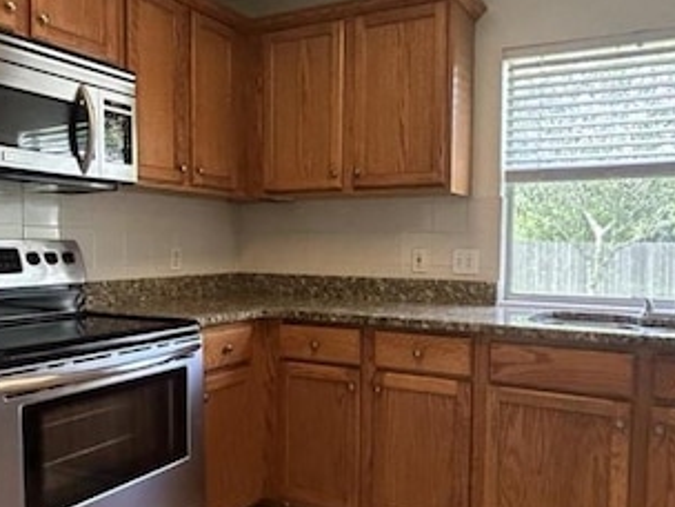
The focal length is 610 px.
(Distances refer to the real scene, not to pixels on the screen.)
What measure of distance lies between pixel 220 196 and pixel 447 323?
4.31 feet

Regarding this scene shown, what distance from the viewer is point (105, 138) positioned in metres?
2.14

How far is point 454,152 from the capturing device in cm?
258

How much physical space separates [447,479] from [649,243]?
4.16 feet

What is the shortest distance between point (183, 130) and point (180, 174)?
0.19 meters

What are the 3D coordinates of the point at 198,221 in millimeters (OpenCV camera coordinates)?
(-690, -158, 3118)

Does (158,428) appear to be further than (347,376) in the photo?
No

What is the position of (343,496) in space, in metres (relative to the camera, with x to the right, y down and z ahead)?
(0.03, 0.99, 2.47)

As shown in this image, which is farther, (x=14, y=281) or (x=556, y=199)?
(x=556, y=199)

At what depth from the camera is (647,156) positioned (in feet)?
8.17

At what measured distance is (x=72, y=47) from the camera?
7.00 feet

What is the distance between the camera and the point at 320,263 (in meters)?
3.16

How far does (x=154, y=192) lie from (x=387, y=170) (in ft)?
3.47

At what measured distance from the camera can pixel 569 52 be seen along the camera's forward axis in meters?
2.62

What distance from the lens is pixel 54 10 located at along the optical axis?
6.82 ft

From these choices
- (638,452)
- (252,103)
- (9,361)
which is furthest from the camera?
(252,103)

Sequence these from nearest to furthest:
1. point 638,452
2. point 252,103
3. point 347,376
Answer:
point 638,452
point 347,376
point 252,103

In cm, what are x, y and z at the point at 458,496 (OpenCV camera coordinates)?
(45, 90, 224)

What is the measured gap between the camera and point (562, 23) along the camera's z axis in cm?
261

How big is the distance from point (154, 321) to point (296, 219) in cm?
128

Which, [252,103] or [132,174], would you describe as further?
[252,103]

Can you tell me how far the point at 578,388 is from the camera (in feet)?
6.63

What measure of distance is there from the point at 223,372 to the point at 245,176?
1022 millimetres
